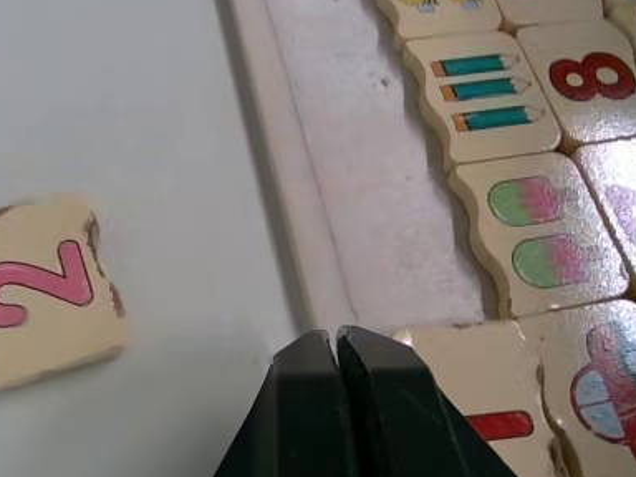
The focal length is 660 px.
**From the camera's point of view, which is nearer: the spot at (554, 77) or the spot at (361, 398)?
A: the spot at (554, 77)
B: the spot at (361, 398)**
B

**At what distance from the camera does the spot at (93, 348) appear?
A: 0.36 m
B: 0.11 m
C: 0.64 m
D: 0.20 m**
B

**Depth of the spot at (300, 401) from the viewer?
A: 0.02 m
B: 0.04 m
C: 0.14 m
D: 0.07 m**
D

